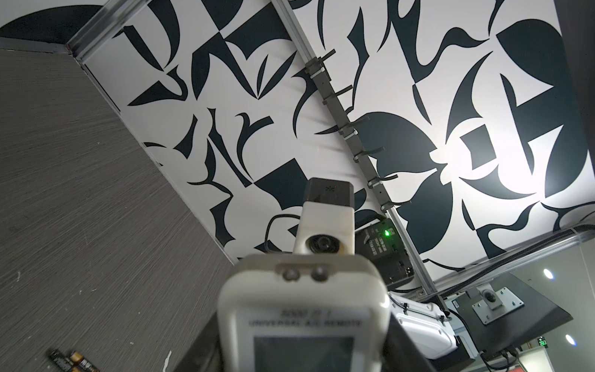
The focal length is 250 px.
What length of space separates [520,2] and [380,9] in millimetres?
285

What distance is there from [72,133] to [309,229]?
0.552 metres

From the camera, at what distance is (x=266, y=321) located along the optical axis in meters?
0.068

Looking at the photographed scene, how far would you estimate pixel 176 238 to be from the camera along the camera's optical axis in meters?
0.577

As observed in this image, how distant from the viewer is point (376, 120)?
608 mm

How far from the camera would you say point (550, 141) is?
0.598 meters

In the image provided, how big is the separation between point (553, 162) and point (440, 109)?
12.55 inches

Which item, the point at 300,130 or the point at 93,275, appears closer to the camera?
the point at 93,275

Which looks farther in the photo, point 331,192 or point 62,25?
point 62,25

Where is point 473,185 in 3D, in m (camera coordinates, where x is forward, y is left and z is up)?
(0.653, -0.460, 0.002)

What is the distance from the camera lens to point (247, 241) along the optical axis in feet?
2.516

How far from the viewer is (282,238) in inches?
29.64

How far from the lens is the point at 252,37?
0.560 m

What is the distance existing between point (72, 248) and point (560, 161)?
1.033 meters

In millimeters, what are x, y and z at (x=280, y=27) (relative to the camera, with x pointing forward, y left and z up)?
(548, 38, 333)

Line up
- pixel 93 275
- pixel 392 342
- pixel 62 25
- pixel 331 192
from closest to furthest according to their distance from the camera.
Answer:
pixel 392 342 < pixel 331 192 < pixel 93 275 < pixel 62 25

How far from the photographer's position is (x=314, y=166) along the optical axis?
2.173 feet

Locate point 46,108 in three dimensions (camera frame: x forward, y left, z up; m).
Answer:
(0.444, 0.445, 0.129)

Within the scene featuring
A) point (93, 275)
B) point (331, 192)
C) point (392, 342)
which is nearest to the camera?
point (392, 342)

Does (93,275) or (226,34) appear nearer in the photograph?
(93,275)

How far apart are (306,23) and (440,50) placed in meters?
0.303

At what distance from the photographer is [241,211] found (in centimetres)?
72.9

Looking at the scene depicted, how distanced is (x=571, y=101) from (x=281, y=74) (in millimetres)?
673
